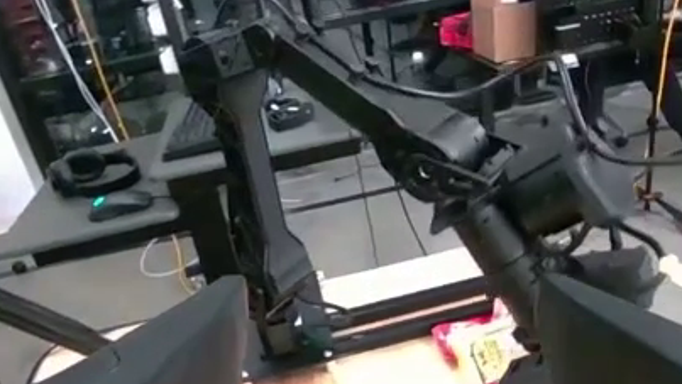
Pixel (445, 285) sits 0.78m from the camera.
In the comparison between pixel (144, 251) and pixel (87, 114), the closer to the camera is pixel (144, 251).
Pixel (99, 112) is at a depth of 3.41m.
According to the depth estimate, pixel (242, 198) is 0.60m from the camera.
